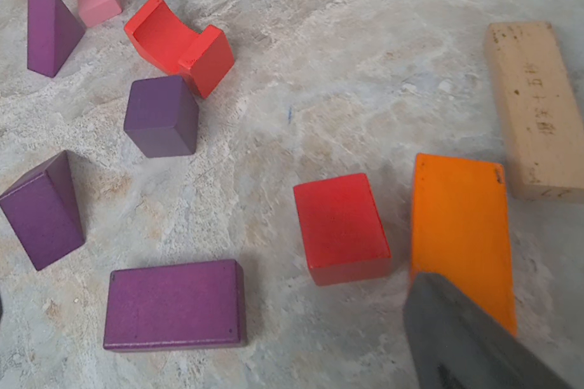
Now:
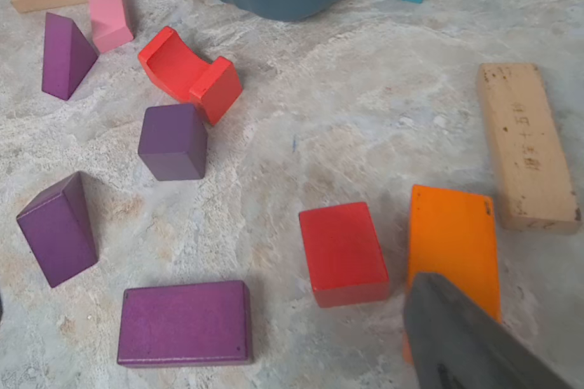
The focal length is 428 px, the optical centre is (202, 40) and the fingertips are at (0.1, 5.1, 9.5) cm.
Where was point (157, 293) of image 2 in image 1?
[145, 274]
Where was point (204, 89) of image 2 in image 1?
[193, 60]
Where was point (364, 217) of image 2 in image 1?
[364, 190]
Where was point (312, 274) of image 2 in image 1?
[308, 251]
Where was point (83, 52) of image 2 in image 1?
[68, 26]
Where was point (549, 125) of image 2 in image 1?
[564, 87]
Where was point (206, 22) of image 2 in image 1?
out of view
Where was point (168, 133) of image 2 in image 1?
[155, 107]
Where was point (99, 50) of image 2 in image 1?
[86, 25]
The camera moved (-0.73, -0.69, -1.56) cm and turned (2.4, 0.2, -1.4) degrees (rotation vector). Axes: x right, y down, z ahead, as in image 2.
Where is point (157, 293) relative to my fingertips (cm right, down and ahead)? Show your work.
Same point in image 1: (145, 274)
Lens distortion: small
Corrected for the turn = (145, 274) rotated by (-2.4, -0.2, 1.4) degrees = (136, 296)
Disparity in x = 136 - 157 = -21 px
Pixels from centre = 136 - 202 = -66 px
Depth = (focal length * move right - pixels from centre * move ahead) / disparity = (428 * (-0.73) - (-66) * (-1.56)) / (-21) = (-312.44 - 102.96) / (-21) = -415.4 / (-21) = 19.8 cm
Right of the camera ~ -2.1 cm
Down from the camera ~ 10.9 cm
From the fingertips = (right, down, depth) - fingertips = (-2.1, 10.9, 19.8) - (0.1, 5.1, 9.5) = (-2.2, 5.8, 10.3) cm
Would closing now pinch that exact spot? no
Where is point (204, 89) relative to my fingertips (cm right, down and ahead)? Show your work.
Same point in image 1: (193, 60)
Lens distortion: small
Corrected for the turn = (193, 60) rotated by (-2.4, -0.2, 1.4) degrees = (191, 78)
Disparity in x = 191 - 204 = -13 px
Pixels from centre = 191 - 202 = -11 px
Depth = (focal length * move right - pixels from centre * move ahead) / disparity = (428 * (-0.73) - (-11) * (-1.56)) / (-13) = (-312.44 - 17.16) / (-13) = -329.6 / (-13) = 25.4 cm
Right of the camera ~ 0.1 cm
Down from the camera ~ 2.7 cm
From the fingertips = (right, down, depth) - fingertips = (0.1, 2.7, 25.4) - (0.1, 5.1, 9.5) = (0.0, -2.4, 15.9) cm
Would closing now pinch that exact spot? no
